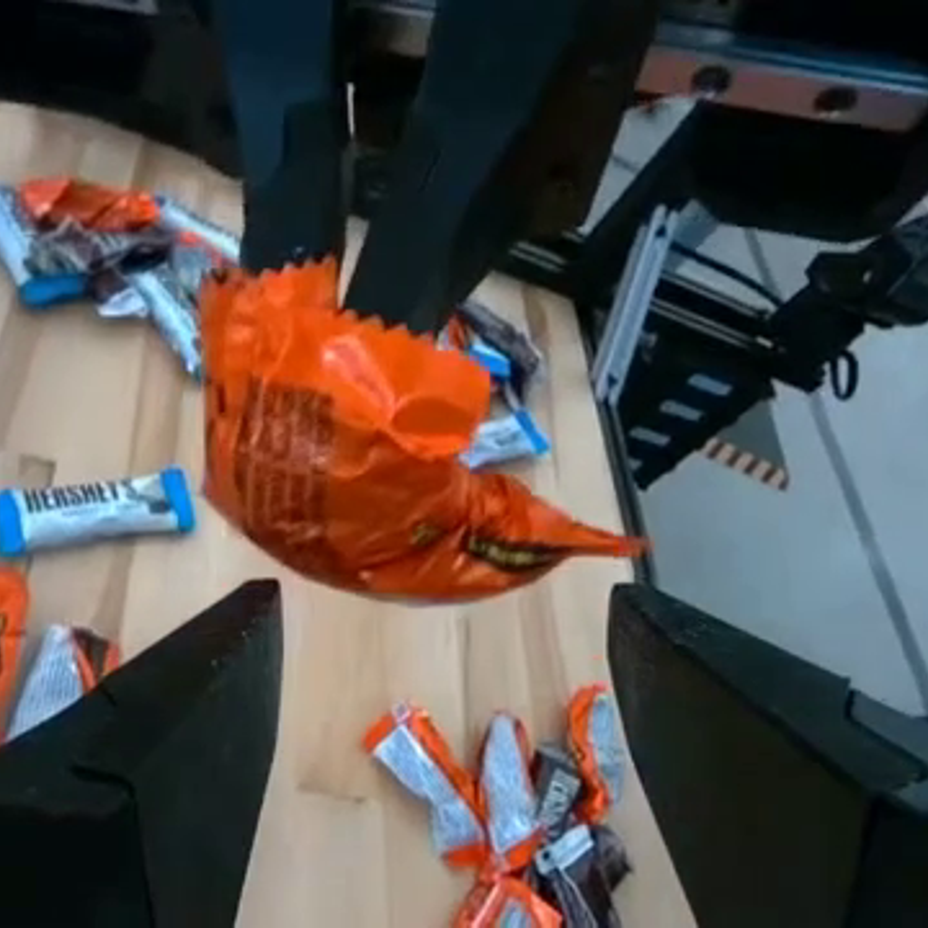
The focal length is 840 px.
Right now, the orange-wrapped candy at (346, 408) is 3 centimeters from the gripper tips.
